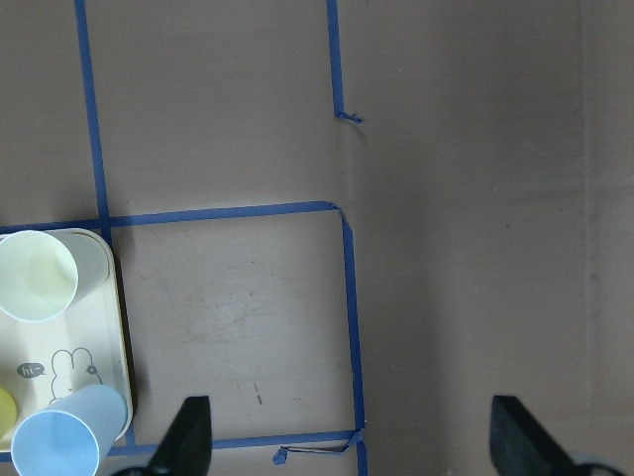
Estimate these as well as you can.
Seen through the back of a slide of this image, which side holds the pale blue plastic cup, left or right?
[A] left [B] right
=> B
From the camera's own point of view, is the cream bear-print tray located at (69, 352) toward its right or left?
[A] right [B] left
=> B
